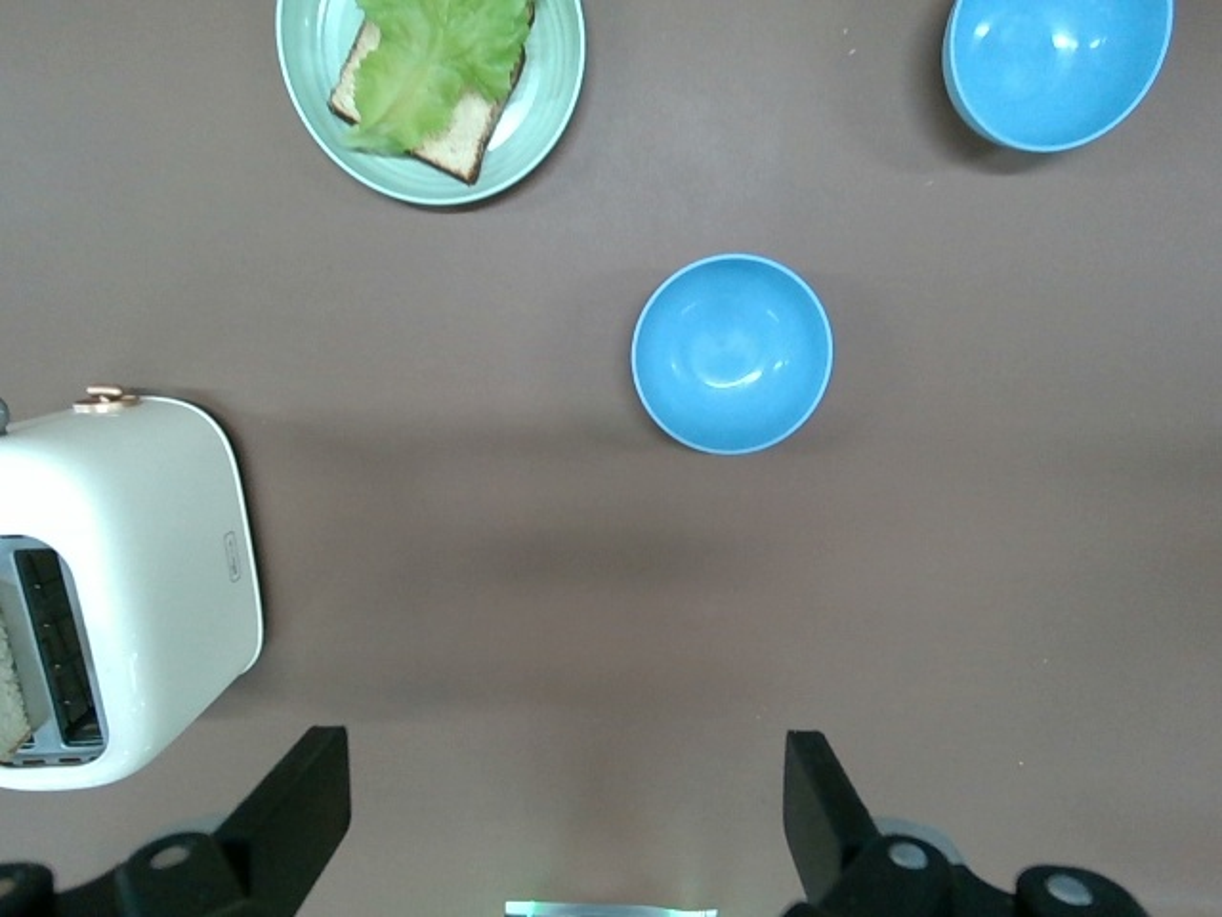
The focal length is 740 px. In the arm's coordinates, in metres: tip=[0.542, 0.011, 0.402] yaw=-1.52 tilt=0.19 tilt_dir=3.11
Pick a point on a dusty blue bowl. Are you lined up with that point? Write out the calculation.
Dusty blue bowl: pixel (730, 352)
Where the gripper would land: (610, 401)
Offset right in the picture: about 0.088 m
Offset up in the picture: about 0.037 m
Picture right, in the arm's axes = (cos(yaw), sin(yaw)) = (cos(-1.52), sin(-1.52)) = (0.051, -0.999)
Picture up, in the arm's axes = (-sin(yaw), cos(yaw)) = (0.999, 0.051)
Move = offset right * picture right + offset up * picture up = 0.088 * (0.051, -0.999) + 0.037 * (0.999, 0.051) = (0.041, -0.086) m
New position = tip + move = (0.542, 0.011) + (0.041, -0.086) = (0.583, -0.075) m
Length of the move = sqrt(0.041^2 + (-0.086)^2) = 0.095 m
Lined up (within 0.02 m)? 0.095 >= 0.02, so no
